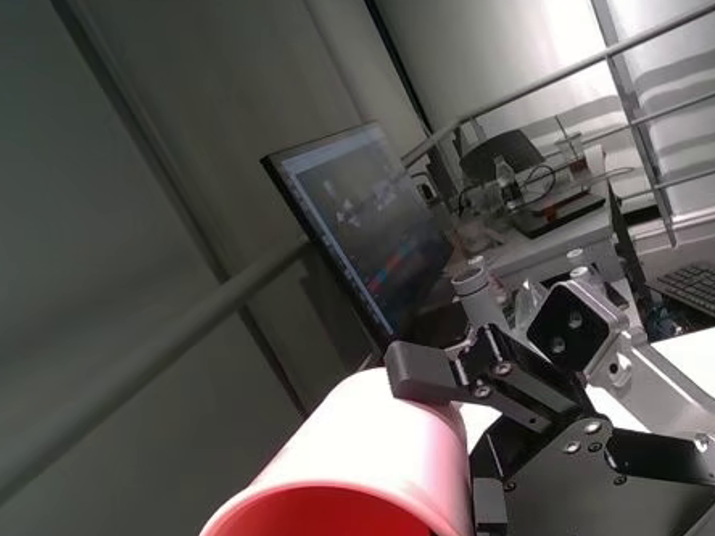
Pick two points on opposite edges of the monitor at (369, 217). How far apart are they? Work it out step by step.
Physical size ≈ 37.2 cm
Opposite edges: (314, 140), (426, 297)
Apparent size = √((426 - 314)² + (297 - 140)²) = 193 px
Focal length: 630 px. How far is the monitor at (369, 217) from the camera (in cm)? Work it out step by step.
Depth = focal length × physical size / apparent size = 630 × 37.2 / 193 = 121.4 cm
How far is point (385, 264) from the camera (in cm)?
116.3
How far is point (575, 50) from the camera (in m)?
2.868
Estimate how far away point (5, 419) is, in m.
0.842
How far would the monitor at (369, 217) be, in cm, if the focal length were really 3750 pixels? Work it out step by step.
Depth = focal length × physical size / apparent size = 3750 × 37.2 / 193 = 722.8 cm
